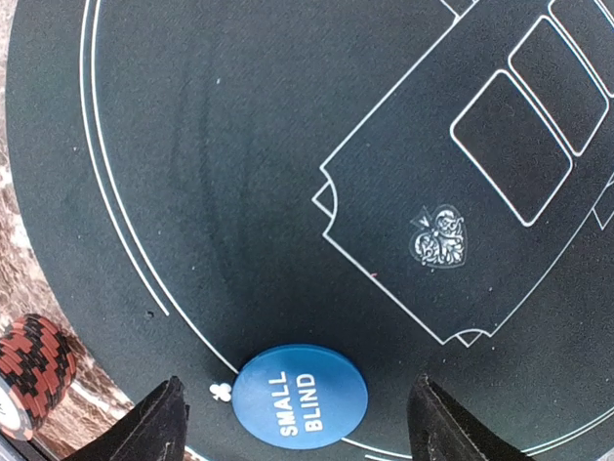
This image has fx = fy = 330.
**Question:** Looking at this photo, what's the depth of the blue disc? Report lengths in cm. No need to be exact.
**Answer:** 11

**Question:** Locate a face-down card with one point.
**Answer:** No face-down card in this image.

